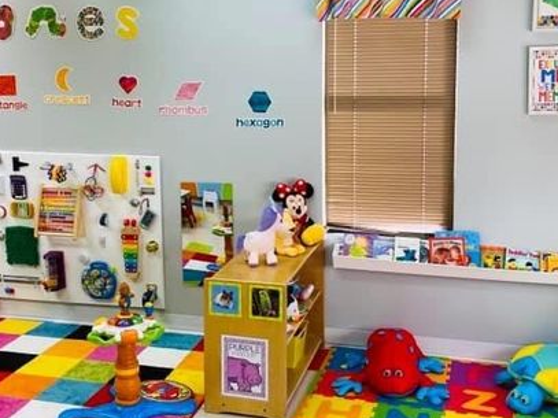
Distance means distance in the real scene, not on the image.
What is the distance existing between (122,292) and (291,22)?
166 centimetres

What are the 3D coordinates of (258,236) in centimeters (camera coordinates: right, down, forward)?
(-10, 13, 373)

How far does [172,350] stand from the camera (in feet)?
14.0

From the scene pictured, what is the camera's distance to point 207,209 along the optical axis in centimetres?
436

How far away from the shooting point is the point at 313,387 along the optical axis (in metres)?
3.83

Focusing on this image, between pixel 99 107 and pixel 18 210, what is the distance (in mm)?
835

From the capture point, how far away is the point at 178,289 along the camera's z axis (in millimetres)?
4527

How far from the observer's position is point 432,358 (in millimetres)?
4123

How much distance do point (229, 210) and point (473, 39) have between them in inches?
62.9

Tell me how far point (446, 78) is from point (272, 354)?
1.66 m

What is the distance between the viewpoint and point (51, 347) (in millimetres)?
4340

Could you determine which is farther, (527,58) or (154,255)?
(154,255)

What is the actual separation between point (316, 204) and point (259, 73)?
2.56ft

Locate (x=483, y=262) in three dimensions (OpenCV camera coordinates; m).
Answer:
(1.05, 0.27, 4.02)

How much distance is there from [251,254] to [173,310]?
1063 mm

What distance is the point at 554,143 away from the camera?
3837 millimetres

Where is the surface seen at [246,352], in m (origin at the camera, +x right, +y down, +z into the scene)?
(-0.15, 0.64, 3.47)

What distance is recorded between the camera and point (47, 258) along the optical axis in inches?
183

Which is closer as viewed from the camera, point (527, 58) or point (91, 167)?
point (527, 58)

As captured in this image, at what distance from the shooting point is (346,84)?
406 cm
